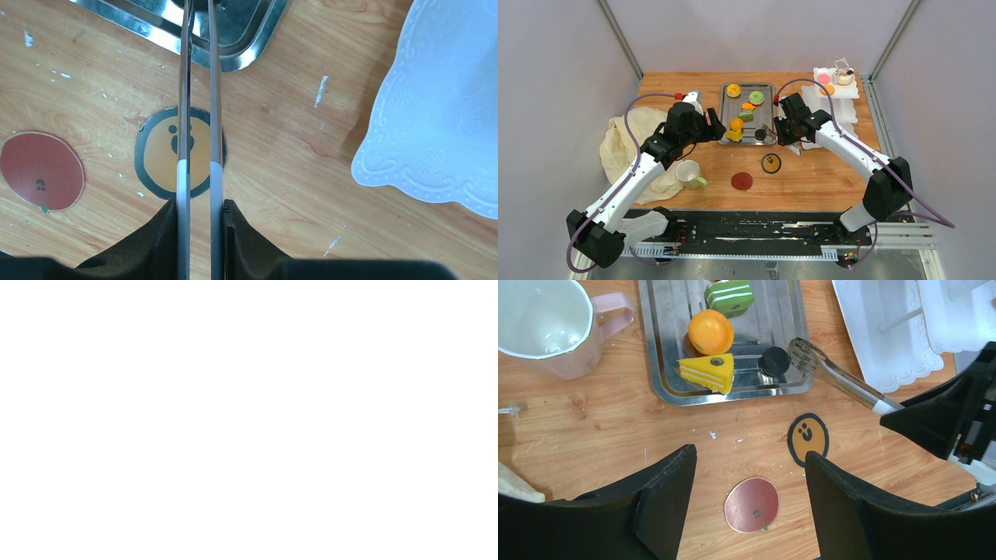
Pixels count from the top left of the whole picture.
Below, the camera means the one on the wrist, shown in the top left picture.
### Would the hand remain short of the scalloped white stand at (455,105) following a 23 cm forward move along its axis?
Nope

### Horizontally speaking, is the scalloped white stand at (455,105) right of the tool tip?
Yep

